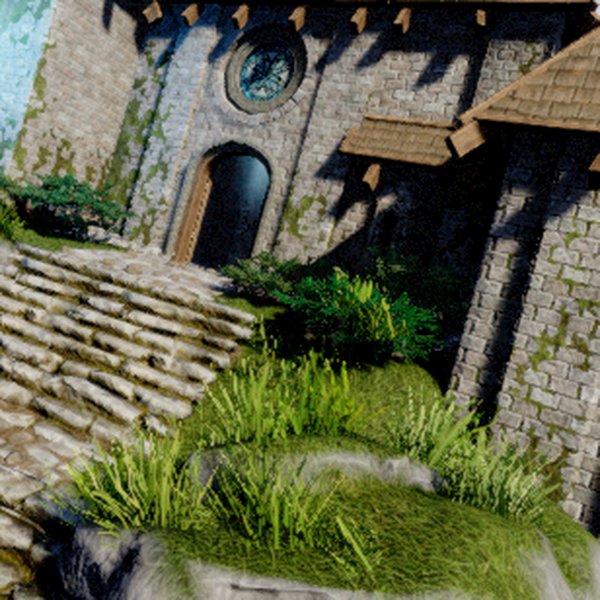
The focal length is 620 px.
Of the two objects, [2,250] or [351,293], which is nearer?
[351,293]

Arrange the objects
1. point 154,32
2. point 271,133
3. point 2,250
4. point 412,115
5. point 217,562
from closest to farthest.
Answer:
point 217,562, point 2,250, point 412,115, point 271,133, point 154,32

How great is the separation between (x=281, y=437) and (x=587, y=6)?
9314mm

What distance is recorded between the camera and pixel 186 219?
44.8 feet

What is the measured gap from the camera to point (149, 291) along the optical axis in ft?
31.9

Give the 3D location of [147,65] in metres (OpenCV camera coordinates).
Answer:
(-3.75, -5.77, 14.36)

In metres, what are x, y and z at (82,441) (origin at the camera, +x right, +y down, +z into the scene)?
(-2.52, 1.61, 7.00)

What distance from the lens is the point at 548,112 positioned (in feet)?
26.8

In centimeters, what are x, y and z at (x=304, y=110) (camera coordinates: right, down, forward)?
(3, -396, 1278)

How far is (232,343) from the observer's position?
8.88 m

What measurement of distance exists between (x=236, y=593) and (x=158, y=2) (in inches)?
537

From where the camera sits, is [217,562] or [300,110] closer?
[217,562]

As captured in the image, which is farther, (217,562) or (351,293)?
(351,293)

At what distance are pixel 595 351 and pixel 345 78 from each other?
23.2 ft

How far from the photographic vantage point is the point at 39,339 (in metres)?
8.32

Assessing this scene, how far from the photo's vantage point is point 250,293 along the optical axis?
10646mm

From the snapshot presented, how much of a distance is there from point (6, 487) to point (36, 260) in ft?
18.4

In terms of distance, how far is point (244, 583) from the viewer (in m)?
3.92

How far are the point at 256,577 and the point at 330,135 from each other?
9.90 m

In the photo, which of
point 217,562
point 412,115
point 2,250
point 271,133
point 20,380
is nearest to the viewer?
point 217,562

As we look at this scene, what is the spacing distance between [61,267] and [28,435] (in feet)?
13.3

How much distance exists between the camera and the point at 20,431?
6.85 m

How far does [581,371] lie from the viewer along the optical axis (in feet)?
26.4
